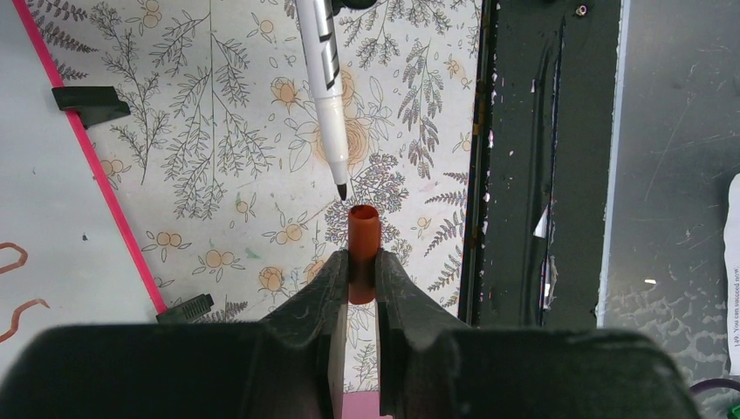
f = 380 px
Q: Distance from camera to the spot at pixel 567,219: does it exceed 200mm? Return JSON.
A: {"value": true}
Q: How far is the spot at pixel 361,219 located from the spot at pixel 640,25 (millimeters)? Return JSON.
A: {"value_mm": 359}
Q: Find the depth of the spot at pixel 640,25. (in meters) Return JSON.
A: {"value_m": 0.335}
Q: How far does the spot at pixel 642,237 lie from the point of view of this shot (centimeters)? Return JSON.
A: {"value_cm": 35.0}
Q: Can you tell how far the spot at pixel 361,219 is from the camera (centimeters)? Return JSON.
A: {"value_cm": 13.7}
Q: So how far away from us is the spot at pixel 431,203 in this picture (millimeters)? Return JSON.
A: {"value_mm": 306}
